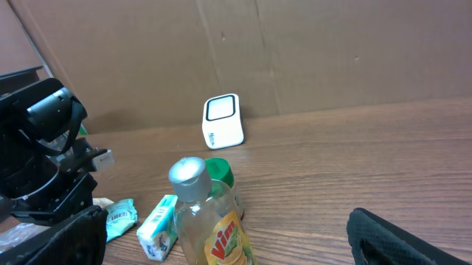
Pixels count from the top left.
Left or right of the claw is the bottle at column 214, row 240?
Left, that's it.

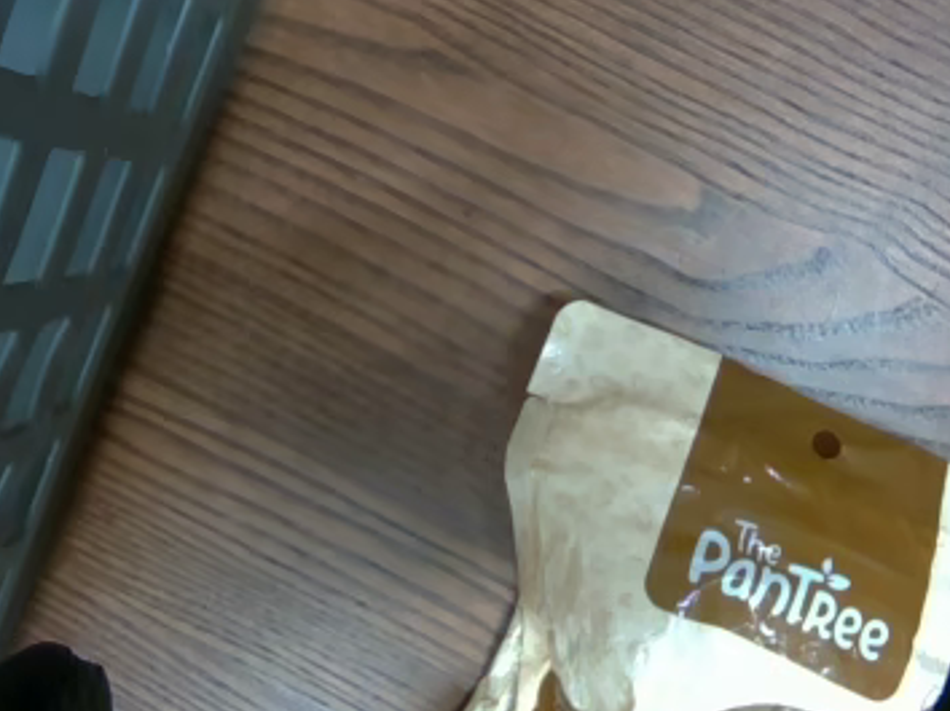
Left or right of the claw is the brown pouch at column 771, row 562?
Right, that's it.

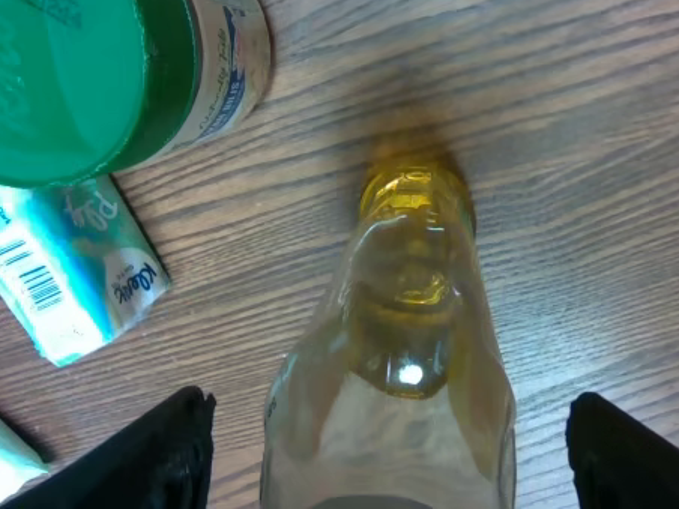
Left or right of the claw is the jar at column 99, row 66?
Left, that's it.

